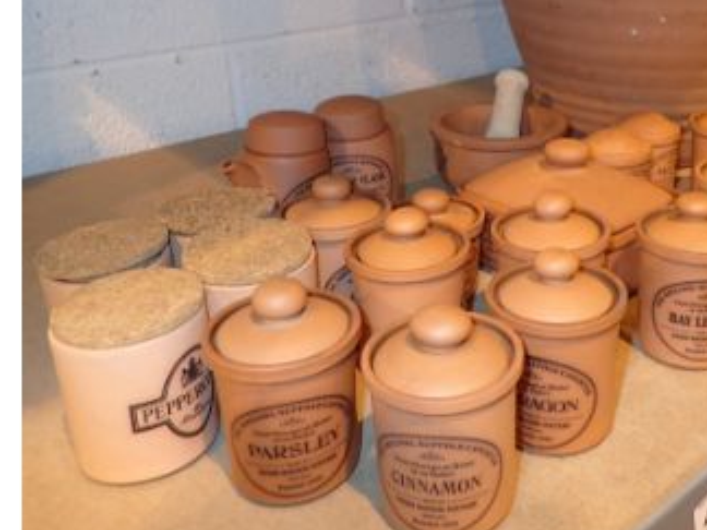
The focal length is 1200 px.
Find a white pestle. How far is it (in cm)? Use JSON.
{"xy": [507, 103], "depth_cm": 93.0}
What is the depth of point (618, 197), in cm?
81.9
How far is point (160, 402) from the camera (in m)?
0.64
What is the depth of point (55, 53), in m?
0.99
